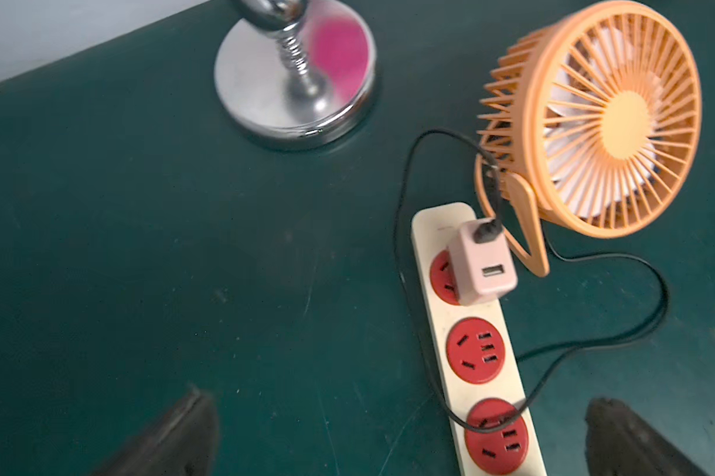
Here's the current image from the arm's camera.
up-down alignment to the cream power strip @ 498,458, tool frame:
down by 13.5 cm
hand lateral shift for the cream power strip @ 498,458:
right by 5.5 cm
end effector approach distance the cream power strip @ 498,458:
7.3 cm
